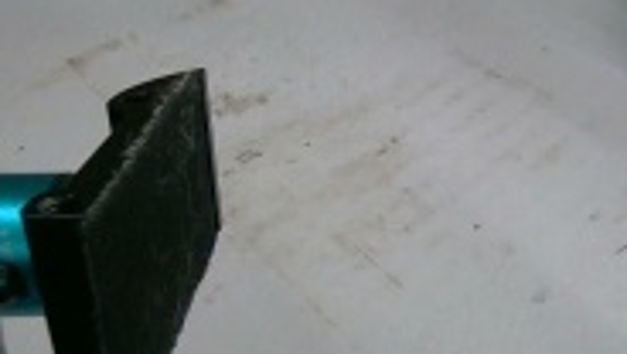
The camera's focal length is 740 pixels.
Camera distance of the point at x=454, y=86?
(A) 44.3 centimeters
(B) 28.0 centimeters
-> B
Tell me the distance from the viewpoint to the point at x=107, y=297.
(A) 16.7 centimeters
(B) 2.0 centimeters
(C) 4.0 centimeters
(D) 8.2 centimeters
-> D
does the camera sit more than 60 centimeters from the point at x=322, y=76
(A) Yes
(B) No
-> B
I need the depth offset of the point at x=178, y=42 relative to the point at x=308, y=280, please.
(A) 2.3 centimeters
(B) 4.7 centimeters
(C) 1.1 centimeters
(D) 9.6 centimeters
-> D
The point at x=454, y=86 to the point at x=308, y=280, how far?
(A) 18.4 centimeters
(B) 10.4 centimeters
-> B
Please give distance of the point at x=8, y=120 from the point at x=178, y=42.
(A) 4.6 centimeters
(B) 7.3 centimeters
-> B
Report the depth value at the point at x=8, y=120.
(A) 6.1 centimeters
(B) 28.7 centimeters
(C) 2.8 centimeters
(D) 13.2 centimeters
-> B
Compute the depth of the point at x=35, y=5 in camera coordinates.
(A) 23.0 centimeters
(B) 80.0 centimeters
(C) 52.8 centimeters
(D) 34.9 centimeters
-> D
